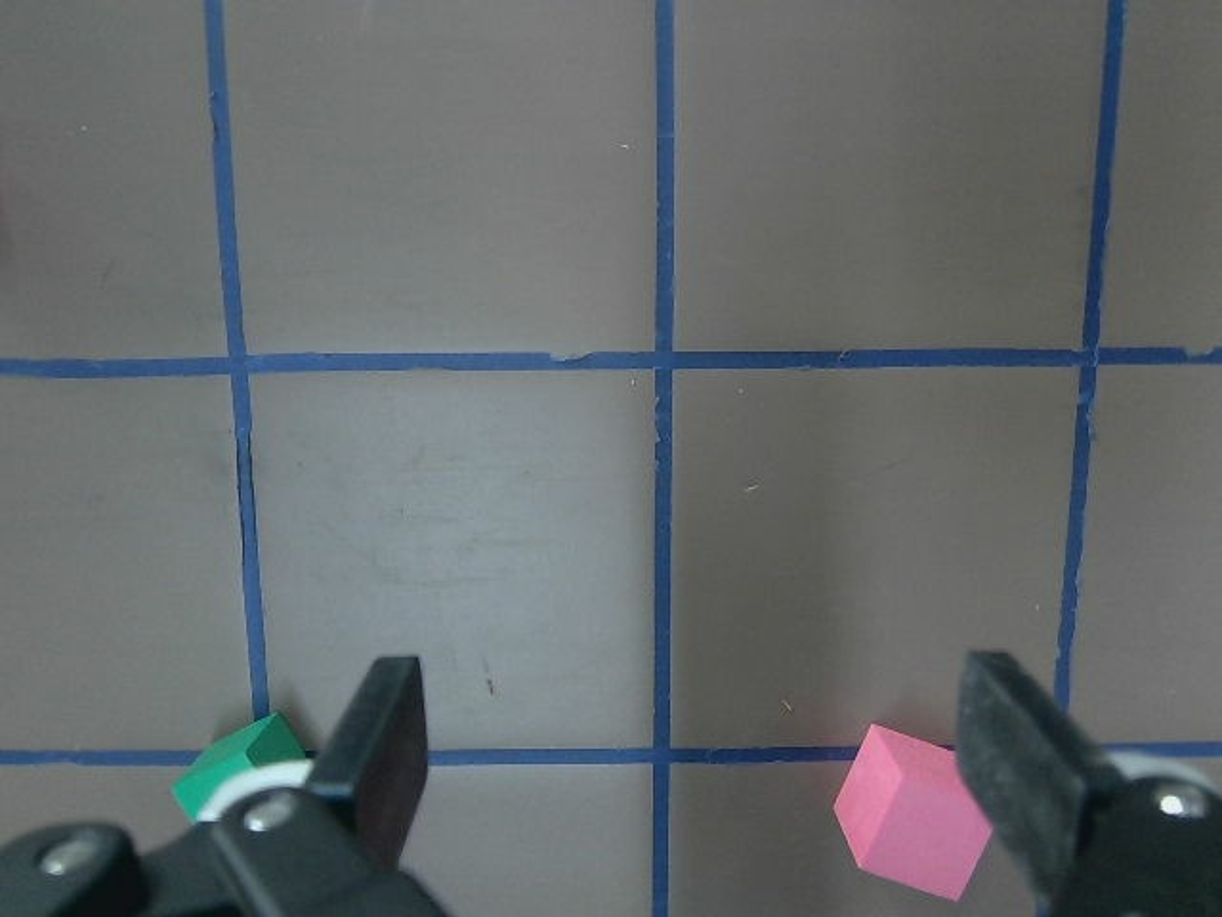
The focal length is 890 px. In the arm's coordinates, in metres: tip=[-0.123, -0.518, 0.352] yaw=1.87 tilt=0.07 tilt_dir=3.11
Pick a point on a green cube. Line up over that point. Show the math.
Green cube: at (264, 744)
Spot straight below the gripper: (647, 440)
Error right in the image ~ -0.220 m
Error up in the image ~ -0.166 m
Image right, in the arm's axes = (cos(yaw), sin(yaw)) = (cos(1.87), sin(1.87)) = (-0.295, 0.956)
Image up, in the arm's axes = (-sin(yaw), cos(yaw)) = (-0.956, -0.295)
Move = error right * image right + error up * image up = -0.220 * (-0.295, 0.956) + (-0.166) * (-0.956, -0.295) = (0.224, -0.161) m
New position = tip + move = (-0.123, -0.518) + (0.224, -0.161) = (0.101, -0.679) m
Distance to move = sqrt(0.224**2 + (-0.161)**2) = 0.276 m
Lined up to begin with (within 0.02 m)? 0.276 >= 0.02, so no
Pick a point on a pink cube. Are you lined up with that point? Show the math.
Pink cube: at (913, 826)
Spot straight below the gripper: (647, 440)
Error right in the image ~ 0.136 m
Error up in the image ~ -0.202 m
Image right, in the arm's axes = (cos(yaw), sin(yaw)) = (cos(1.87), sin(1.87)) = (-0.295, 0.956)
Image up, in the arm's axes = (-sin(yaw), cos(yaw)) = (-0.956, -0.295)
Move = error right * image right + error up * image up = 0.136 * (-0.295, 0.956) + (-0.202) * (-0.956, -0.295) = (0.153, 0.190) m
New position = tip + move = (-0.123, -0.518) + (0.153, 0.190) = (0.030, -0.328) m
Distance to move = sqrt(0.153**2 + 0.190**2) = 0.244 m
Lined up (within 0.02 m)? 0.244 >= 0.02, so no
